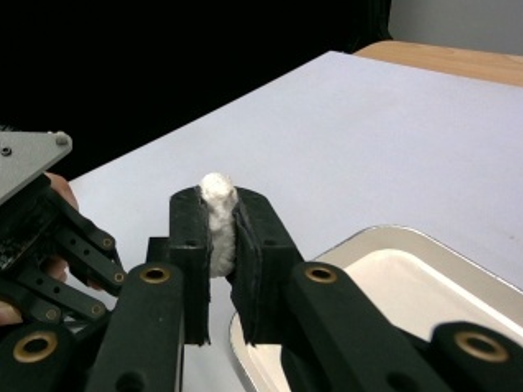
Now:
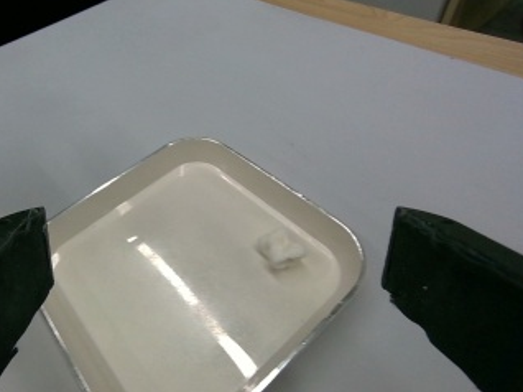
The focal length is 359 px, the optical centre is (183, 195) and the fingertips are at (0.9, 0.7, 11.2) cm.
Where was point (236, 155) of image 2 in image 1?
[443, 247]
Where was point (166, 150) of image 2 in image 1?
[362, 236]
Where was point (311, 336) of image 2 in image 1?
out of view
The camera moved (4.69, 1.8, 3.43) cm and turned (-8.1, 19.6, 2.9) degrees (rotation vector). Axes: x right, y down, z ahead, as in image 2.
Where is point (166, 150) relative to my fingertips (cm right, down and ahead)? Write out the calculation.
Same point in image 1: (362, 236)
Lens distortion: small
Corrected for the turn = (362, 236) rotated by (8.1, -19.6, -2.9) degrees = (226, 178)
Shift in x = 226 - 166 = 60 px
Pixels from centre = 226 - 183 = 43 px
Depth = (focal length × move right - pixels from centre × move ahead) / shift = (359 × 4.69 - 43 × 3.43) / 60 = (1683.71 - 147.49) / 60 = 1536.22 / 60 = 25.6 cm
Right of the camera = (x - centre x) × depth / focal length = (166 - 183) × 25.6 / 359 = -1.2 cm
Down from the camera = (y - centre y) × depth / focal length = (150 - 195) × 25.6 / 359 = -3.2 cm
From the fingertips = (right, down, depth) - fingertips = (-1.2, -3.2, 25.6) - (0.9, 0.7, 11.2) = (-2.1, -3.9, 14.4) cm
Between the fingers? no
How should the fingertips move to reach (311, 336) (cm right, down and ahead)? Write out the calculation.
Same point in image 1: out of view, so can't triangulate
Estimated depth ≈ 15.5 cm
Right of the camera = (x - centre x) × depth / focal length = (311 - 183) × 15.5 / 359 = 5.5 cm
Down from the camera = (y - centre y) × depth / focal length = (336 - 195) × 15.5 / 359 = 6.1 cm
From the fingertips = (right, down, depth) - fingertips = (5.5, 6.1, 15.5) - (0.9, 0.7, 11.2) = (4.6, 5.4, 4.3) cm
Between the fingers? no
